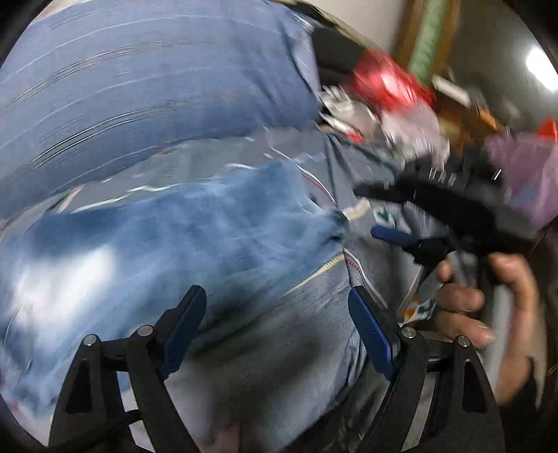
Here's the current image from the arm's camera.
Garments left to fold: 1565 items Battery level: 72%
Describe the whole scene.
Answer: Blue denim-like cloth lies on a grey cover with light and dark patterns, in front of a large blue-grey padded surface. Two black gripper fingers reach in from the bottom, and a hand at the right holds another black gripper. Blurry red, white and clear plastic-looking items are piled in the background.
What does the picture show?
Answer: A gripper's two black fingers point toward blue denim-like clothing on a grey patterned cover, with another black gripper held by a hand at the right.
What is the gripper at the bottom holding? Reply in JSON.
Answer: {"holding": null}
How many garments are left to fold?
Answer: There are 1565 items left to fold.
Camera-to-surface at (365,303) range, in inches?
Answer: 3.6
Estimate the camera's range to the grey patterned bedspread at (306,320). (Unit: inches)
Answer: 7.4
